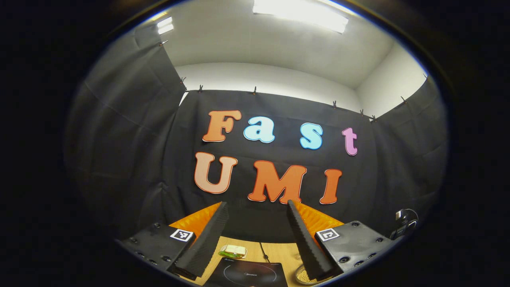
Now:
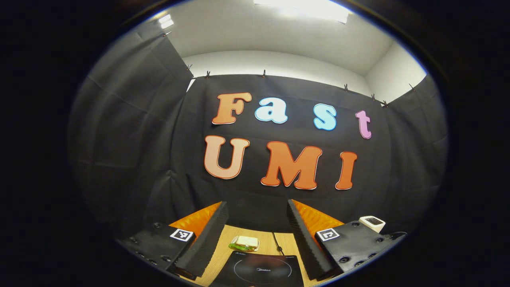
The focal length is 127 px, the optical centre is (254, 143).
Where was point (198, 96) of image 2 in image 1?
[190, 111]
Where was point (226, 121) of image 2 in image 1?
[216, 139]
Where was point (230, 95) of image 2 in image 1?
[220, 112]
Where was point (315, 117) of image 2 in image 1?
[302, 136]
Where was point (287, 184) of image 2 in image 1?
[272, 199]
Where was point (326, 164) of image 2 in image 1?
[310, 181]
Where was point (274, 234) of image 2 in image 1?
[261, 244]
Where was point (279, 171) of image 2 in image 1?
[265, 188]
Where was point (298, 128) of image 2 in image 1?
[284, 147]
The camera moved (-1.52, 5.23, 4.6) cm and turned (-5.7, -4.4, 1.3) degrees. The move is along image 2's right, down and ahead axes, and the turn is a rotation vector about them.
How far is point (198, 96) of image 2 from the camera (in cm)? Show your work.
In image 1: (190, 111)
Lens distortion: too large to triangulate
Estimated depth ≈ 95.5 cm
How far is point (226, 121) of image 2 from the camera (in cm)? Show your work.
In image 1: (216, 139)
Lens distortion: small
Corrected for the turn = (216, 139) rotated by (5.7, 4.4, -1.3) degrees = (226, 127)
Shift in y = 127 - 121 = 6 px, too small to triangulate
Estimated depth ≈ 86.5 cm
